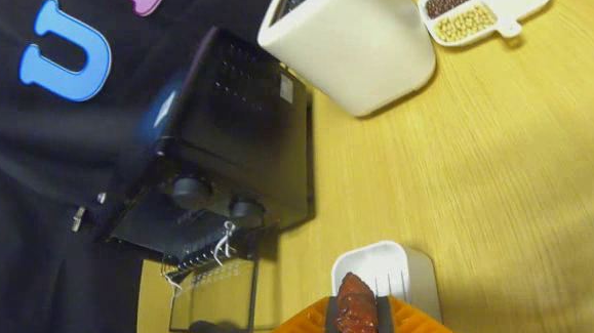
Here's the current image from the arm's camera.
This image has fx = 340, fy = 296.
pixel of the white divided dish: x=485, y=1
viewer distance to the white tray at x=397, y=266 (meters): 0.23
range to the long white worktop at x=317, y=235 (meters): not visible
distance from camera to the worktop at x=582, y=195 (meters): 0.16
